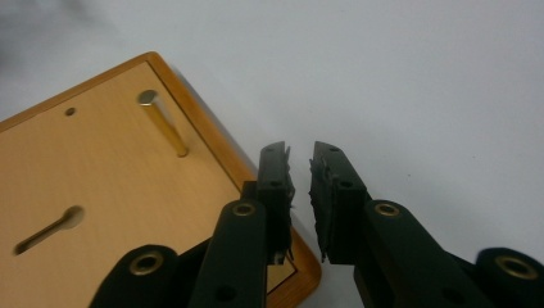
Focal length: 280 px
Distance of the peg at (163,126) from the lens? 0.117 metres
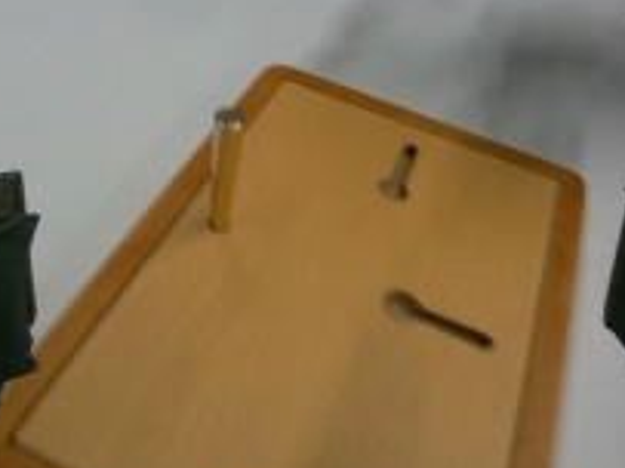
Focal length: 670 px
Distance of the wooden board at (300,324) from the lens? 0.176 metres
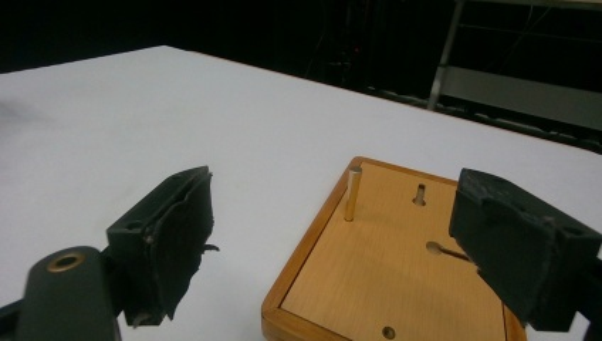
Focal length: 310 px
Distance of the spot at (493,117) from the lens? 1.825 metres
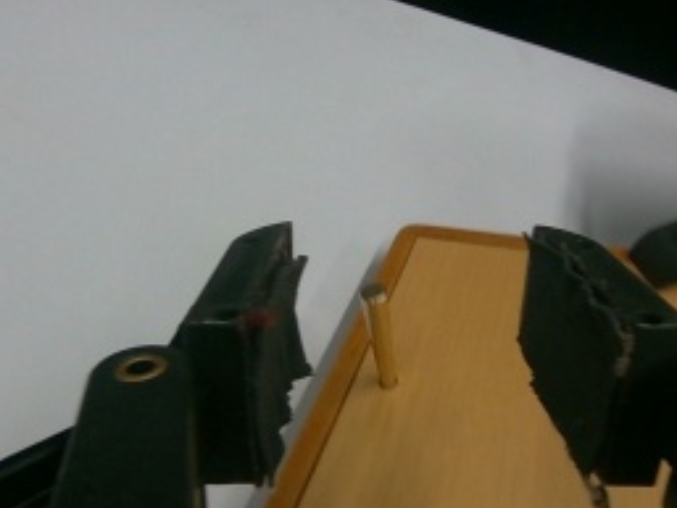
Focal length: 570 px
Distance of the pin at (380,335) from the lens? 0.171 metres
